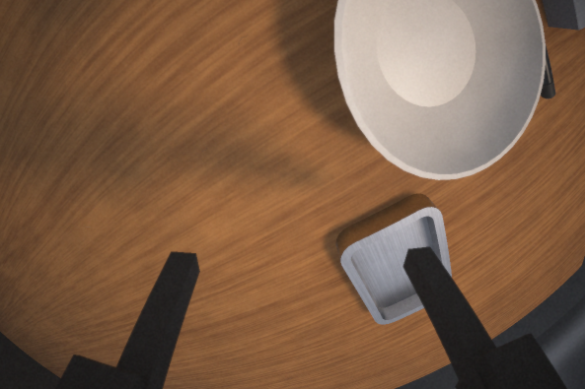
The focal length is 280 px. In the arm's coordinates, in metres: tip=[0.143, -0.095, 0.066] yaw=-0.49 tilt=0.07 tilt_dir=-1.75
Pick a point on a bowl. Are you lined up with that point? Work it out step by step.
Bowl: at (439, 50)
Spot straight below the gripper: (294, 186)
Gap right in the picture: about 0.079 m
Gap up in the picture: about 0.083 m
Picture right, in the arm's axes = (cos(yaw), sin(yaw)) = (cos(-0.49), sin(-0.49)) = (0.882, -0.471)
Picture up, in the arm's axes = (-sin(yaw), cos(yaw)) = (0.471, 0.882)
Move = gap right * picture right + gap up * picture up = 0.079 * (0.882, -0.471) + 0.083 * (0.471, 0.882) = (0.109, 0.036) m
Goal = tip + move = (0.143, -0.095) + (0.109, 0.036) = (0.252, -0.059) m
Distance to move = sqrt(0.109^2 + 0.036^2) = 0.115 m
Lined up (within 0.02 m)? 0.115 >= 0.02, so no
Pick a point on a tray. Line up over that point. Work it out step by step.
Tray: at (391, 254)
Spot straight below the gripper: (294, 186)
Gap right in the picture: about 0.072 m
Gap up in the picture: about -0.057 m
Picture right, in the arm's axes = (cos(yaw), sin(yaw)) = (cos(-0.49), sin(-0.49)) = (0.882, -0.471)
Picture up, in the arm's axes = (-sin(yaw), cos(yaw)) = (0.471, 0.882)
Move = gap right * picture right + gap up * picture up = 0.072 * (0.882, -0.471) + (-0.057) * (0.471, 0.882) = (0.037, -0.084) m
Goal = tip + move = (0.143, -0.095) + (0.037, -0.084) = (0.180, -0.179) m
Distance to move = sqrt(0.037^2 + (-0.084)^2) = 0.092 m
Lined up already (within 0.02 m)? 0.092 >= 0.02, so no
